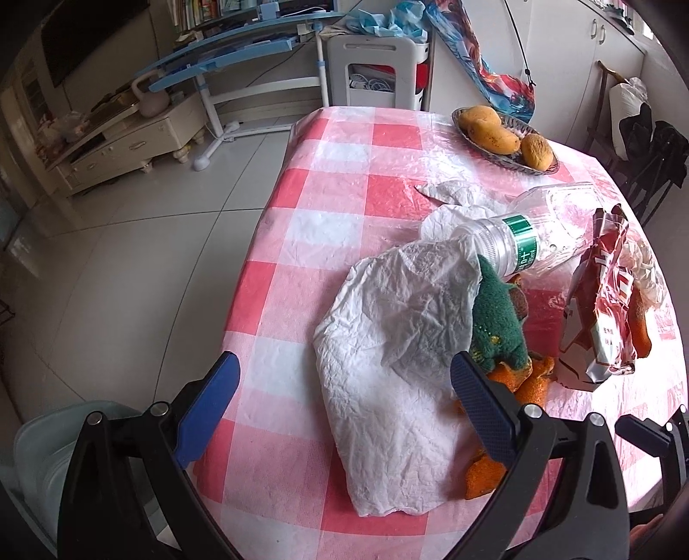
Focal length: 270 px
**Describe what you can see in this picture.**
A gripper reaches over a table with a red and white checked cloth, holding items such as a crumpled white tissue, a clear plastic bottle, orange peel, a torn red and white package and a basket of yellow fruit, with a tiled room behind.

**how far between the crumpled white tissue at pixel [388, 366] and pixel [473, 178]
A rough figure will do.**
8 inches

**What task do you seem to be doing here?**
I seem to be clearing rubbish such as used tissue and peel from the table.

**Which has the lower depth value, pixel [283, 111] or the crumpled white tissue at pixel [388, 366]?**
the crumpled white tissue at pixel [388, 366]

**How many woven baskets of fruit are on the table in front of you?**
There is one basket of fruit on the table.

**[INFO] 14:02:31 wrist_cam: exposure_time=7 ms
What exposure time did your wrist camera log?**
The logged exposure time is 7 ms.

